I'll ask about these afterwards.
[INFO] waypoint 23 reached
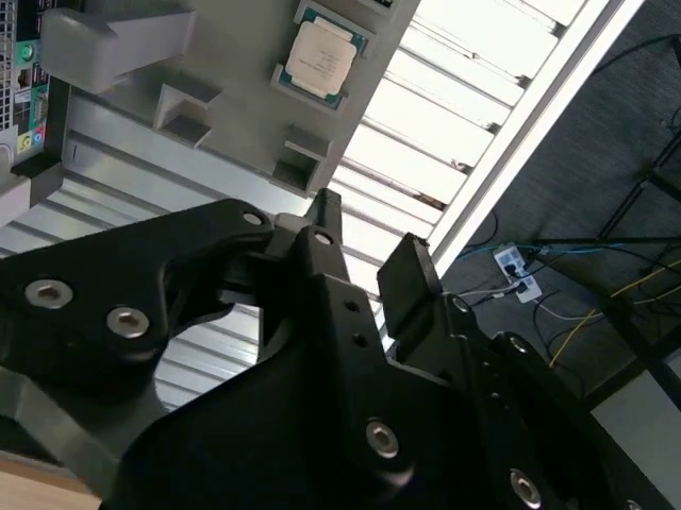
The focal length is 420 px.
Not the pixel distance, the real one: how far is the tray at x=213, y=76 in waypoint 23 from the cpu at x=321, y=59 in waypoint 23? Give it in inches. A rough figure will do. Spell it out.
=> Three inches.
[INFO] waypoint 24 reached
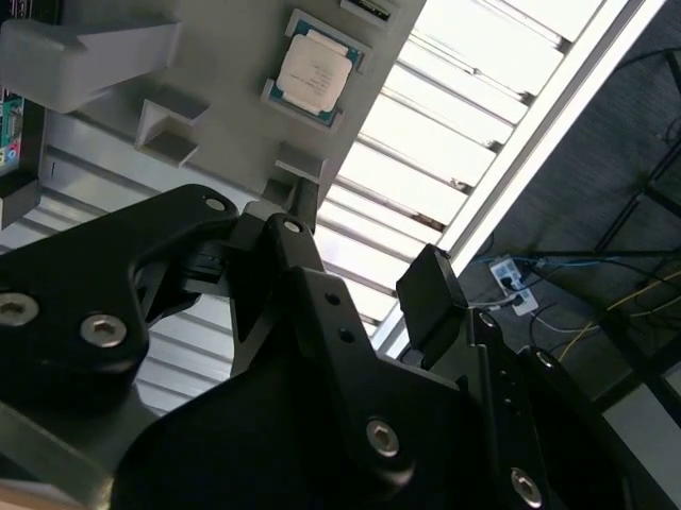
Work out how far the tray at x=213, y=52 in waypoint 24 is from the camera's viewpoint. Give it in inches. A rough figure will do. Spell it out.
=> Eleven inches.
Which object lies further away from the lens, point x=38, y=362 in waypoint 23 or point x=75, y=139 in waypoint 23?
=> Point x=75, y=139 in waypoint 23.
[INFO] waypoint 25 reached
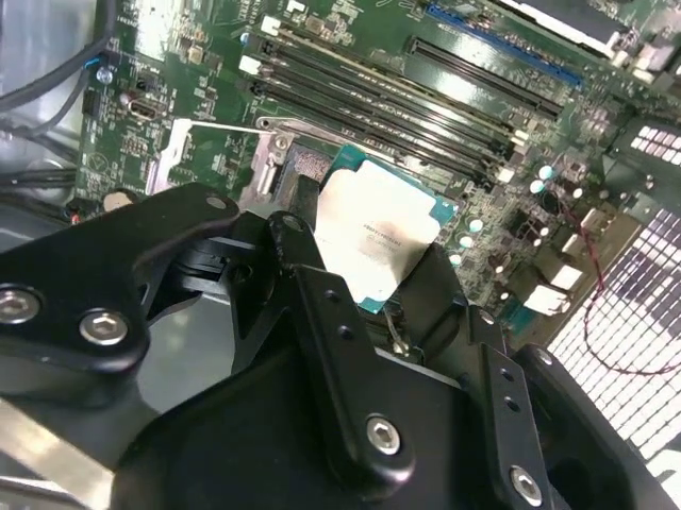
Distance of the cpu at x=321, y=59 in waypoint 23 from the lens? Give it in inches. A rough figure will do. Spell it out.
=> Twelve inches.
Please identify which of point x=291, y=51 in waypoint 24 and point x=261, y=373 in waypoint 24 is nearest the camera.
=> Point x=261, y=373 in waypoint 24.
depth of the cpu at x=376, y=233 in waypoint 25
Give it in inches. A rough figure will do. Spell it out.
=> Six inches.
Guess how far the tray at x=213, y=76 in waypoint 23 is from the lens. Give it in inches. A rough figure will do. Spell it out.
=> Thirteen inches.
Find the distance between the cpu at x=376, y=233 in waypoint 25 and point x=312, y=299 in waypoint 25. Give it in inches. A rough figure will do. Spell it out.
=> Three inches.
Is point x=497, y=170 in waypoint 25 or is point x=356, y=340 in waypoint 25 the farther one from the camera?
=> Point x=497, y=170 in waypoint 25.
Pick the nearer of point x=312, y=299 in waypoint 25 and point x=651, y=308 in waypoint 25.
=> Point x=312, y=299 in waypoint 25.
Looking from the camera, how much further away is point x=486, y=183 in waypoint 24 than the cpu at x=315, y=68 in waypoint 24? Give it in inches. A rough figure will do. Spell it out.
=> Two inches.
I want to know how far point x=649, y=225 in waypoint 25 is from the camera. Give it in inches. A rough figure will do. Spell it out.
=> Nine inches.
